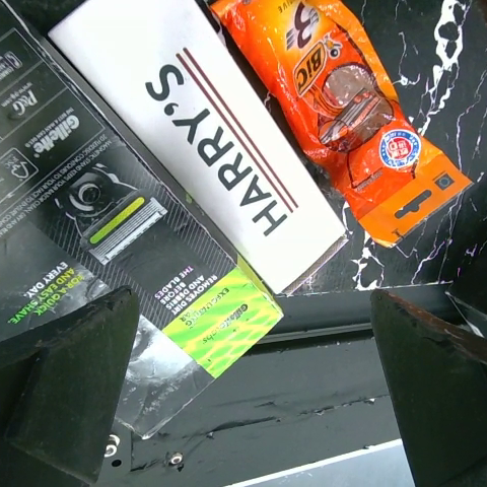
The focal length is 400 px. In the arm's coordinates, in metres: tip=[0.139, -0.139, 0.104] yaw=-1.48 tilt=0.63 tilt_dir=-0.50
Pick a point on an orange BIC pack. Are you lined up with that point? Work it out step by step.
Orange BIC pack: pixel (308, 50)
Where the gripper would land if it went straight down: (222, 257)
Gap right in the image ≈ 0.059 m
Gap up in the image ≈ 0.096 m
Image right, in the arm's axes = (cos(yaw), sin(yaw)) = (cos(-1.48), sin(-1.48)) = (0.091, -0.996)
Image up, in the arm's axes = (-sin(yaw), cos(yaw)) = (0.996, 0.091)
Move = gap right × image right + gap up × image up = 0.059 × (0.091, -0.996) + 0.096 × (0.996, 0.091) = (0.101, -0.050) m
Target = tip + move = (0.139, -0.139) + (0.101, -0.050) = (0.240, -0.189) m
Length of the move = √(0.101² + (-0.050)²) = 0.113 m
Lined up (within 0.02 m)? 0.113 ≥ 0.02, so no
